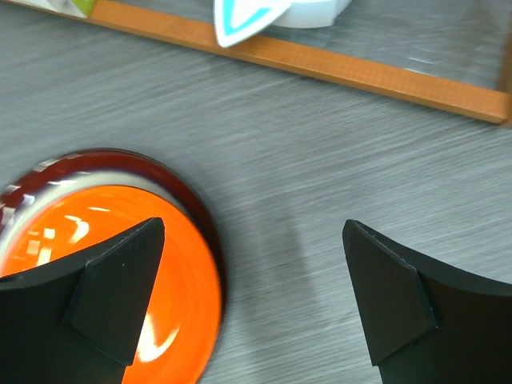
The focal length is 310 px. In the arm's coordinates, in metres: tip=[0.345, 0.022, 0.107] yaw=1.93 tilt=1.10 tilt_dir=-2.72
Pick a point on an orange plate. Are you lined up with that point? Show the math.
Orange plate: at (182, 324)
Where the gripper would land if it went straight down: (266, 241)
Gap right in the picture ≈ -0.053 m
Gap up in the picture ≈ -0.055 m
Picture right, in the arm's axes = (cos(yaw), sin(yaw)) = (cos(1.93), sin(1.93)) = (-0.352, 0.936)
Picture up, in the arm's axes = (-sin(yaw), cos(yaw)) = (-0.936, -0.352)
Move = gap right * picture right + gap up * picture up = -0.053 * (-0.352, 0.936) + (-0.055) * (-0.936, -0.352) = (0.070, -0.030) m
Target = tip + move = (0.345, 0.022) + (0.070, -0.030) = (0.415, -0.008) m
Length of the move = sqrt(0.070^2 + (-0.030)^2) = 0.076 m
Lined up (within 0.02 m)? 0.076 >= 0.02, so no
